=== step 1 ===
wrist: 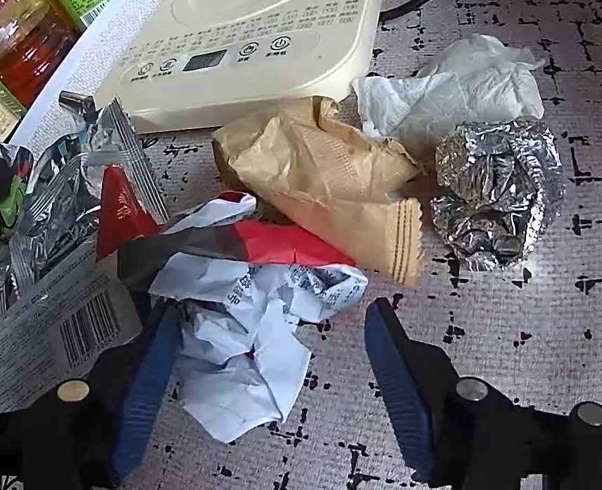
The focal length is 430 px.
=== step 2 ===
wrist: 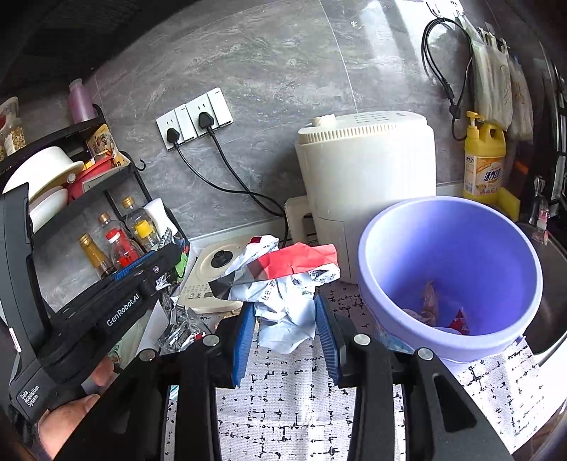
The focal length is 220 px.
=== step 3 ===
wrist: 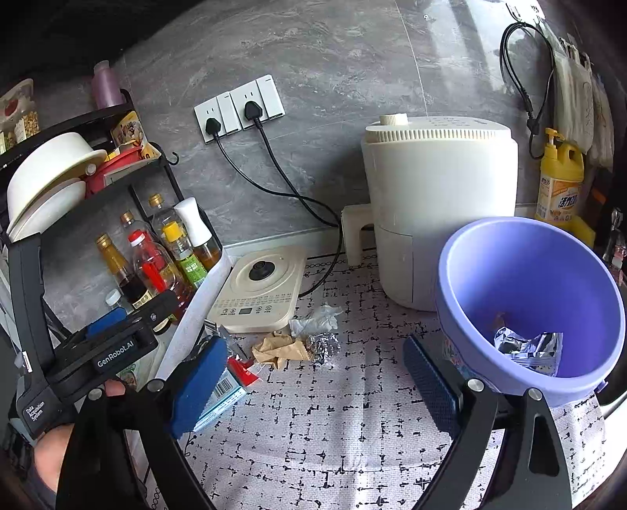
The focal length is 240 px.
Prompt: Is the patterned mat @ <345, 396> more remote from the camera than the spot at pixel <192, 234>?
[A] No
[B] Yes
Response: [A]

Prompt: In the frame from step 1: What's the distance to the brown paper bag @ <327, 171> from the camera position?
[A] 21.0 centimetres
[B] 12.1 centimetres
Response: [B]

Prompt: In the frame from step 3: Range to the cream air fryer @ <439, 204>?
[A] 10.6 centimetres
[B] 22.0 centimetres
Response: [B]

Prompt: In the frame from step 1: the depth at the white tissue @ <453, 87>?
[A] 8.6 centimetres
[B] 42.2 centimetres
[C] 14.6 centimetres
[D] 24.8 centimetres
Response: [C]

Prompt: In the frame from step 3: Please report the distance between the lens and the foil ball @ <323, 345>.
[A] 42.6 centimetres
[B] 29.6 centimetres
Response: [B]

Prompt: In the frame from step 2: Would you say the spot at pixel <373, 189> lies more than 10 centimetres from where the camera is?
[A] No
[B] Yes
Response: [B]

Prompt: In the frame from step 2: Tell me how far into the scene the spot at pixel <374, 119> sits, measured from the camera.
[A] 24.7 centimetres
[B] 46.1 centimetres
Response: [A]

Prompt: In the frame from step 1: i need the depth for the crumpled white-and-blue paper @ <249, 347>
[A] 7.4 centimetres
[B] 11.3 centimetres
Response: [B]

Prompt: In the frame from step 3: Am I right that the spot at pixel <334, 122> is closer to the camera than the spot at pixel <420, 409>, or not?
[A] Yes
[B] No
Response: [B]

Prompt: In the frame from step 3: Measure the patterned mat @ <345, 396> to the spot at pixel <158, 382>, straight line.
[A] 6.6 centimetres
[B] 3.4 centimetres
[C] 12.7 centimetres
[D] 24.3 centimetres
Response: [D]

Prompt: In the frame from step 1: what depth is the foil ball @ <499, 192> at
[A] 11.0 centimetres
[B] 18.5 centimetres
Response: [A]

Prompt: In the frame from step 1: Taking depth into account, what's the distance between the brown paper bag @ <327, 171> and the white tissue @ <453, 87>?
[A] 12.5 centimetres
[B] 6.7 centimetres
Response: [B]

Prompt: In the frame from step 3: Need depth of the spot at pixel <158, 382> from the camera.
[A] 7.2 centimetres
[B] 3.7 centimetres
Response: [A]

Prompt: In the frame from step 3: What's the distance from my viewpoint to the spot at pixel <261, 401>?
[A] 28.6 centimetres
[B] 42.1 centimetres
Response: [A]

